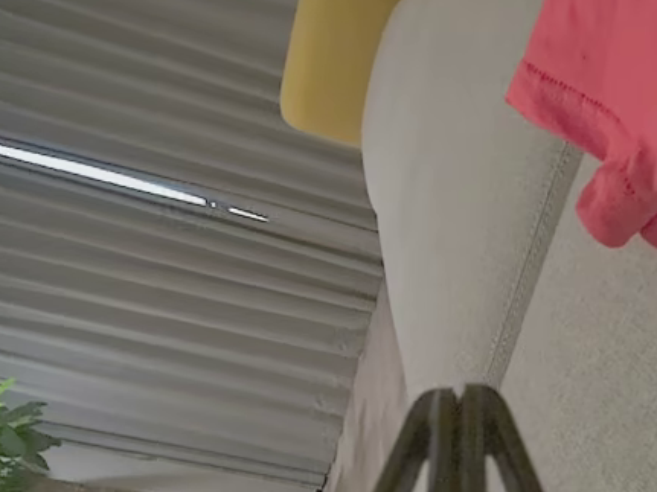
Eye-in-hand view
**Question:** Find the distance between the spot at pixel (369, 313) and the camera. (in m)
**Answer:** Around 3.95 meters

**Question:** Camera distance of the spot at pixel (372, 367)? (in m)
**Answer:** Around 3.50 meters

**Question:** From the spot at pixel (369, 313), how far is the spot at pixel (372, 367)? (in m)
**Answer:** Around 0.50 meters

